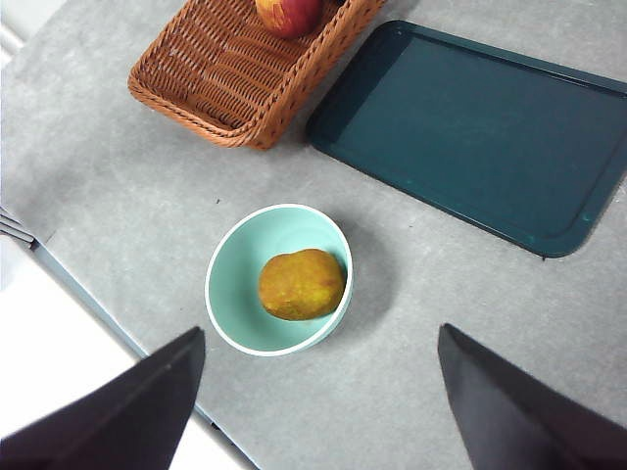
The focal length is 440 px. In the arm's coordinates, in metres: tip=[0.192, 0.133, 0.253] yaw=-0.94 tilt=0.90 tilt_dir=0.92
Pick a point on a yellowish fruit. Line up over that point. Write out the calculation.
Yellowish fruit: at (301, 284)
Where the gripper would land: (428, 416)
Gap right in the image ~ -0.079 m
Gap up in the image ~ 0.090 m
Image right, in the arm's axes = (cos(yaw), sin(yaw)) = (cos(-0.94), sin(-0.94)) = (0.590, -0.808)
Image up, in the arm's axes = (-sin(yaw), cos(yaw)) = (0.808, 0.590)
Move = gap right * image right + gap up * image up = -0.079 * (0.590, -0.808) + 0.090 * (0.808, 0.590) = (0.026, 0.117) m
Target = tip + move = (0.192, 0.133) + (0.026, 0.117) = (0.218, 0.250) m
Distance to move = sqrt(0.026**2 + 0.117**2) = 0.120 m
Lined up already (within 0.02 m)? 0.120 >= 0.02, so no
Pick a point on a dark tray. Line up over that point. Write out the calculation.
Dark tray: at (470, 128)
Where the gripper would land: (428, 416)
Gap right in the image ~ 0.062 m
Gap up in the image ~ 0.233 m
Image right, in the arm's axes = (cos(yaw), sin(yaw)) = (cos(-0.94), sin(-0.94)) = (0.590, -0.808)
Image up, in the arm's axes = (-sin(yaw), cos(yaw)) = (0.808, 0.590)
Move = gap right * image right + gap up * image up = 0.062 * (0.590, -0.808) + 0.233 * (0.808, 0.590) = (0.225, 0.087) m
Target = tip + move = (0.192, 0.133) + (0.225, 0.087) = (0.417, 0.220) m
Distance to move = sqrt(0.225**2 + 0.087**2) = 0.241 m
Lined up already (within 0.02 m)? 0.241 >= 0.02, so no
